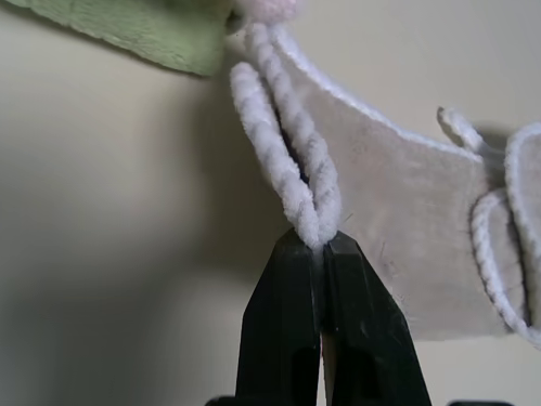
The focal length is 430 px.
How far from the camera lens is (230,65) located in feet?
0.732

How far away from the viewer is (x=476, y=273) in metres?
0.236

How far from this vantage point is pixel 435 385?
240 mm

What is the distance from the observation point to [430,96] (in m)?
0.309

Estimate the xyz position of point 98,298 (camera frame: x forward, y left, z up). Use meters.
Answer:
(0.165, 0.067, -0.037)

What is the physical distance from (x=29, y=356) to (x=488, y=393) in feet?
0.857

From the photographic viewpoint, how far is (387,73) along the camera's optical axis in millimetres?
289

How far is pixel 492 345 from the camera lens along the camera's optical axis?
280 millimetres

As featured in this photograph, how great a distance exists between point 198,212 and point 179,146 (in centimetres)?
3.2

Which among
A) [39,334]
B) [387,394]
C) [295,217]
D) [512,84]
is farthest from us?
[512,84]

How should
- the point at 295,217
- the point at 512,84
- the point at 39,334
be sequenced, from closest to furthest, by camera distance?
1. the point at 295,217
2. the point at 39,334
3. the point at 512,84

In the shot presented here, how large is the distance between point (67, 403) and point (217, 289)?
0.230ft

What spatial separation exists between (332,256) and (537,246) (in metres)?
0.202

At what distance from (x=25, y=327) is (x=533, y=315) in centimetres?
25.7

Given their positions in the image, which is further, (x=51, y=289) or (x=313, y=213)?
(x=51, y=289)

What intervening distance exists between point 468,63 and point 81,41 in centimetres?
30.0

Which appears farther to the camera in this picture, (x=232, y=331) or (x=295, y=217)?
(x=232, y=331)

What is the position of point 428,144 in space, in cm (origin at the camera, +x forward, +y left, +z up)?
(24.1, -9.0, 3.3)

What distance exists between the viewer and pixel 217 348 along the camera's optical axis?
0.185m

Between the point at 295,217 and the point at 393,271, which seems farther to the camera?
the point at 393,271

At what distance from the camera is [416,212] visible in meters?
0.225

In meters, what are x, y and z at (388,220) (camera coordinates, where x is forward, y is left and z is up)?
(0.216, -0.059, -0.009)

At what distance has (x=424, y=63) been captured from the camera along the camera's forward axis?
315mm
